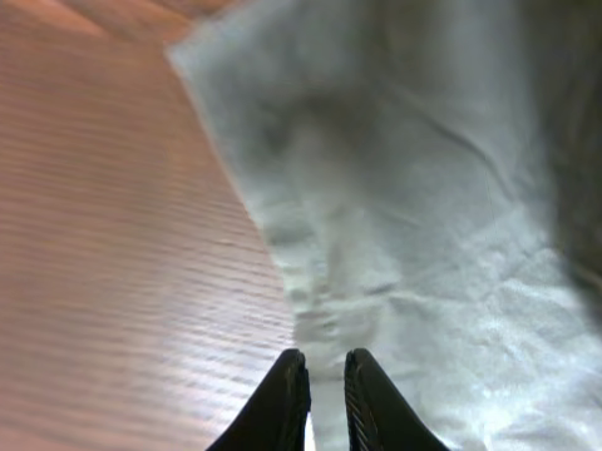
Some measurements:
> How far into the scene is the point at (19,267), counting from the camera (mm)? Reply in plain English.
The distance between the lens and the point at (19,267) is 180 mm.
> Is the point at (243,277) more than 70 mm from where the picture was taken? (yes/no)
Yes.
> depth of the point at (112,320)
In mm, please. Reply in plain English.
The depth of the point at (112,320) is 182 mm.
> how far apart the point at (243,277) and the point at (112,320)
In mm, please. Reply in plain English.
The 3D distance between the point at (243,277) and the point at (112,320) comes to 60 mm.
